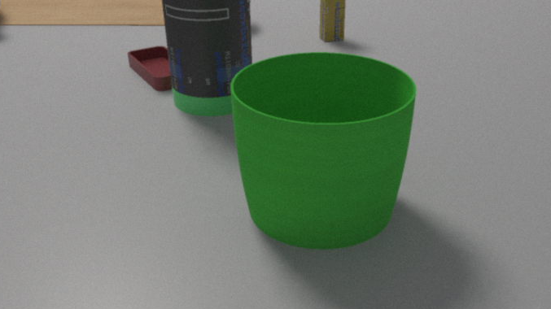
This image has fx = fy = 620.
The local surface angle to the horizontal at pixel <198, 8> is 90 deg.
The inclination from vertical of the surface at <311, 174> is 3 deg.
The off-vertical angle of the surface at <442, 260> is 90 deg.
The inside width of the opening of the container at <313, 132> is 9.5 centimeters.
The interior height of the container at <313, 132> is 7.2 centimeters.
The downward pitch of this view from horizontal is 29 deg.
